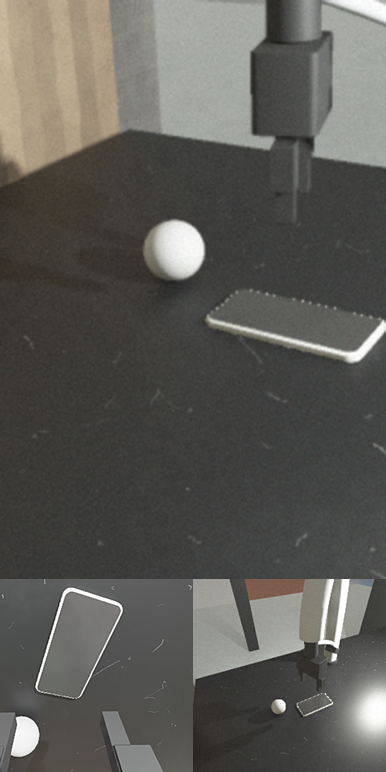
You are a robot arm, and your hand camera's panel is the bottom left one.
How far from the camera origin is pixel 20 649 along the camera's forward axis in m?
0.198

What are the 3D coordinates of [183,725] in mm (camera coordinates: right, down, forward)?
(148, 89, 368)

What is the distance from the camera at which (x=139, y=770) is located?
0.106 metres

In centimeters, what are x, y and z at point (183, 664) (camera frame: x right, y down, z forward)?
(11.2, -1.7, 27.5)

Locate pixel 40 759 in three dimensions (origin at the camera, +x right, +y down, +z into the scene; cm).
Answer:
(-11.8, 17.0, 34.6)

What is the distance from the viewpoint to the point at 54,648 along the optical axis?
0.659 feet

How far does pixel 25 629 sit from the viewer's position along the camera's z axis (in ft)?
0.608

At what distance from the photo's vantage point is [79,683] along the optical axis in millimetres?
242

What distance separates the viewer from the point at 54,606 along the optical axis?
0.180 m

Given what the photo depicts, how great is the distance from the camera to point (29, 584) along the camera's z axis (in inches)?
6.32

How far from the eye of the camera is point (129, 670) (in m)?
0.260

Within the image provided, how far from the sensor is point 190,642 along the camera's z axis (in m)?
0.256
